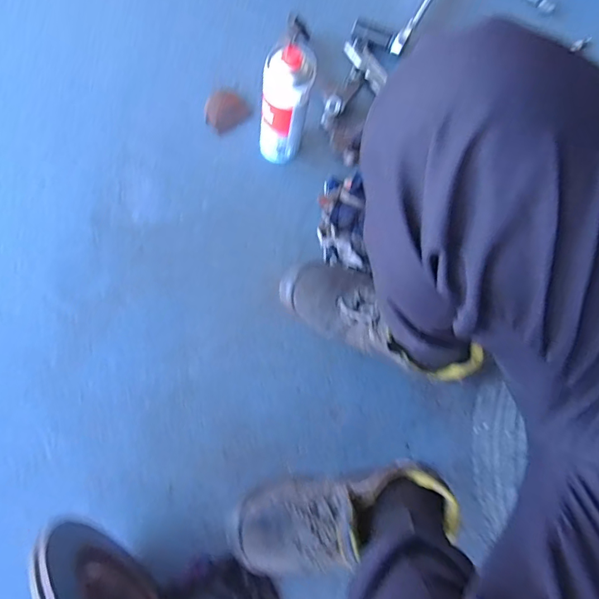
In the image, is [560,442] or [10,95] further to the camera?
[10,95]

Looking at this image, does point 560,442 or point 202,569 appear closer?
point 560,442

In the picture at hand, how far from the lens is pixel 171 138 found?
71.1 cm

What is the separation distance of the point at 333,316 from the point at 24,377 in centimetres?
46.2

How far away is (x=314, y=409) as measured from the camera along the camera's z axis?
2.213 feet

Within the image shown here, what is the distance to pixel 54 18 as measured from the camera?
2.343ft

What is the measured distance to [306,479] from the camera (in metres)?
0.640

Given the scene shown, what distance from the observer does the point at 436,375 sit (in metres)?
0.612

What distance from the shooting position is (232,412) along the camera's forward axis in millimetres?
660

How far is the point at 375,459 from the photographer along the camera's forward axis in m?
0.674

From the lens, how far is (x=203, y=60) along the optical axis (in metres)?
0.737

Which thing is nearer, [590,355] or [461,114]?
[461,114]

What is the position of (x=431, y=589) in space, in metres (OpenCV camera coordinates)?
(0.105, 0.231, 0.391)

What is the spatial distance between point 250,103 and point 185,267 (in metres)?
0.307

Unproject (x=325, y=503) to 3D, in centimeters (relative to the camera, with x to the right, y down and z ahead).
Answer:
(3.0, 24.9, 58.3)

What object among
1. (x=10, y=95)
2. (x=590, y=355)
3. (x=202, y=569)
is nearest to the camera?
(x=590, y=355)

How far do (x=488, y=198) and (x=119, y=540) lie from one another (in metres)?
0.627

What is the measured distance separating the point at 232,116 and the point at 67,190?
11.69 inches

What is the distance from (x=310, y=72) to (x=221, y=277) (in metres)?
0.322

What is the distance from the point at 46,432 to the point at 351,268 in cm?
50.4

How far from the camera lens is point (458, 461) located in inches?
27.09

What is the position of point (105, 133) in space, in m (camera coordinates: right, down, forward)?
(-0.324, -0.278, 0.697)

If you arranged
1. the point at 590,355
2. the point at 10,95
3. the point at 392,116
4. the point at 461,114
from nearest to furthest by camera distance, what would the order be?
the point at 461,114 → the point at 392,116 → the point at 590,355 → the point at 10,95
